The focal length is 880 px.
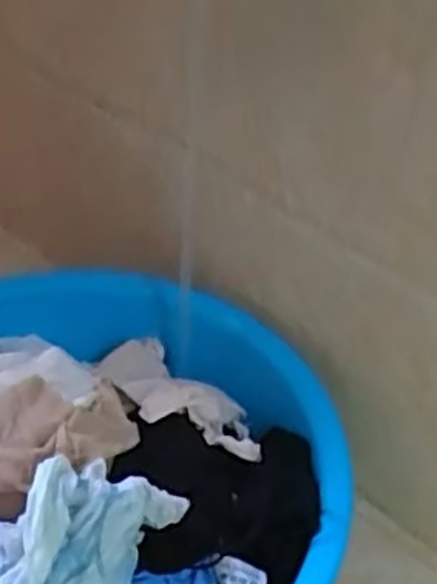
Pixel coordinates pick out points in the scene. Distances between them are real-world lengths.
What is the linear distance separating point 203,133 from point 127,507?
393 mm

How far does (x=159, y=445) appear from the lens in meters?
0.753

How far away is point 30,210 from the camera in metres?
1.277

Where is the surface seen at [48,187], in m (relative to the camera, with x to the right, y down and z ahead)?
(-0.232, -0.138, 1.218)

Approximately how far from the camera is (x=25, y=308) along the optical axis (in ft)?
2.994

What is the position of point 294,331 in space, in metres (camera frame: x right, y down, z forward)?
(0.070, 0.039, 0.838)

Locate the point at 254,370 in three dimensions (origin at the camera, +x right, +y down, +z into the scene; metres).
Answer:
(0.033, 0.074, 0.825)

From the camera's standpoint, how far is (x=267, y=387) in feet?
2.701

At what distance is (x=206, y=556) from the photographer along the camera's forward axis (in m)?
0.684

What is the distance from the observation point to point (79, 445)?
692 mm

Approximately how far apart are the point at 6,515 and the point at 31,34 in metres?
0.723

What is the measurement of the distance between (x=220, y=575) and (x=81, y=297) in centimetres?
34.3

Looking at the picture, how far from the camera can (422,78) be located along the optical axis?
0.653 m

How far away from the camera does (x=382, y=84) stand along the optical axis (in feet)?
2.244

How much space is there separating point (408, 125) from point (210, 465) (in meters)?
0.314

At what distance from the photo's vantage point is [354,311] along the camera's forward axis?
0.793 m

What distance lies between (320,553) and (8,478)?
9.91 inches

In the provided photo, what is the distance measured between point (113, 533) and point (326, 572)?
0.169 m
